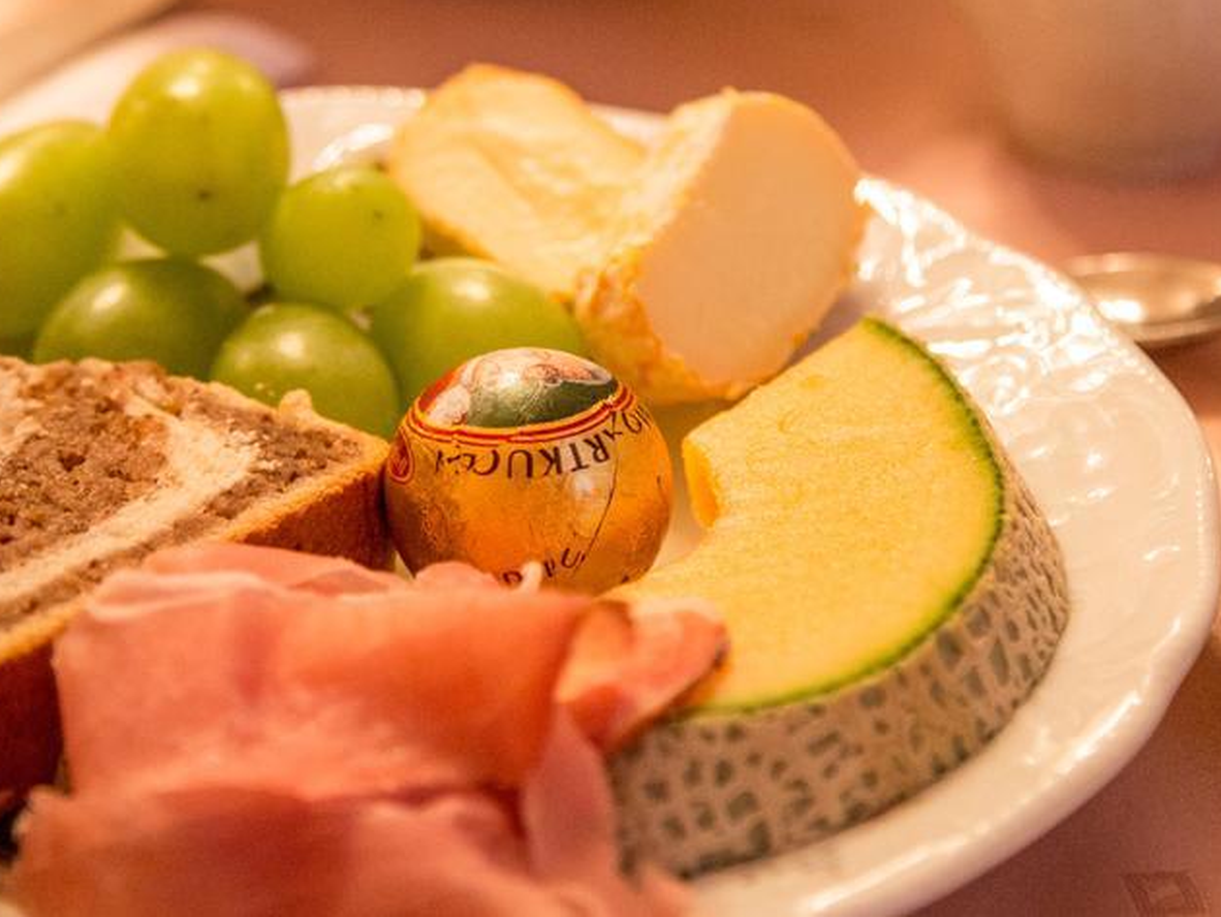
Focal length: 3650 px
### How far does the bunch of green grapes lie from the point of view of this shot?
432 mm.

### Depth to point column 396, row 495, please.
387 mm.

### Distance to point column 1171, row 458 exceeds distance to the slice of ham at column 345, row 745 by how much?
52 mm.

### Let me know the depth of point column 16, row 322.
434 mm.

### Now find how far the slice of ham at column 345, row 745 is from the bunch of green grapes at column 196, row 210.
112 mm.

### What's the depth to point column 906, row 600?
351 mm.

